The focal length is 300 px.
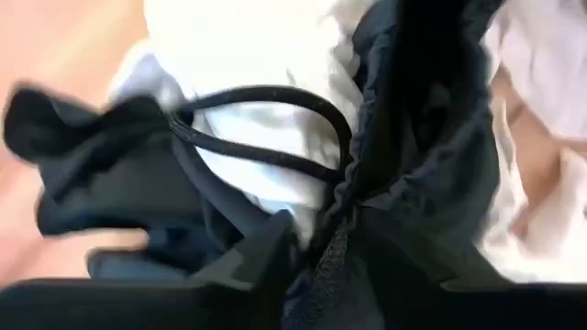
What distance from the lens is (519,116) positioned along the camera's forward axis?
316mm

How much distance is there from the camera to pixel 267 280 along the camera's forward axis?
0.207 ft

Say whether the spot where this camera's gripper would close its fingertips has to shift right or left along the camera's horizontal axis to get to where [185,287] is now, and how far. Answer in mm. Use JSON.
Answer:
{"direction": "left", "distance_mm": 23}

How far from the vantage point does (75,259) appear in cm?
26.0

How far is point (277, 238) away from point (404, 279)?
0.106ft

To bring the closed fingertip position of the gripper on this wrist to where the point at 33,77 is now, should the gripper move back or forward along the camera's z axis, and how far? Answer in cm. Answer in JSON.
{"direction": "forward", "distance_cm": 12.7}

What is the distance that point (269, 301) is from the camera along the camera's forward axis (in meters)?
0.066

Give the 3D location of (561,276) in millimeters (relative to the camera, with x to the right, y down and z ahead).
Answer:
(244, 100, 270)

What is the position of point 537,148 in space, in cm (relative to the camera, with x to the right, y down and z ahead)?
(26.8, -2.2, 32.6)

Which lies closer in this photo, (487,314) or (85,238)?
(487,314)

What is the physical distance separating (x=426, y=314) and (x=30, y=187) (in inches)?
12.24

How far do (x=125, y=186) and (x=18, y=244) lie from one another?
0.160 meters

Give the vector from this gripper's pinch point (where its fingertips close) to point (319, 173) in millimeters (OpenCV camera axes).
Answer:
(-1, -17, 4)

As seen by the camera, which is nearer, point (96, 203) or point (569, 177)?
point (96, 203)

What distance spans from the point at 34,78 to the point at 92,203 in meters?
0.142

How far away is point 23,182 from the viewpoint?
0.245 metres

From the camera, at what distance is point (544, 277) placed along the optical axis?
26.9cm

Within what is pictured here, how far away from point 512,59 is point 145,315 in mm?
375

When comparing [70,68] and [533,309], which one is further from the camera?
[70,68]

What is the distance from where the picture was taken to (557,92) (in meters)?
0.306

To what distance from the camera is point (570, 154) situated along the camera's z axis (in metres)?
0.333

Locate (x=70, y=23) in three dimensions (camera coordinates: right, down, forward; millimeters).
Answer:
(-181, -116, 235)

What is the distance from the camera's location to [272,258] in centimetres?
6.8

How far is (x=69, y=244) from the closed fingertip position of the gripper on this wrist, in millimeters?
260

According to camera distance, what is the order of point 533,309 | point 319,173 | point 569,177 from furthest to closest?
point 569,177, point 319,173, point 533,309

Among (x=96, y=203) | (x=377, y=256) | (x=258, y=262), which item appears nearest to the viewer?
(x=258, y=262)

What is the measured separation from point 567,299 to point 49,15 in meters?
0.329
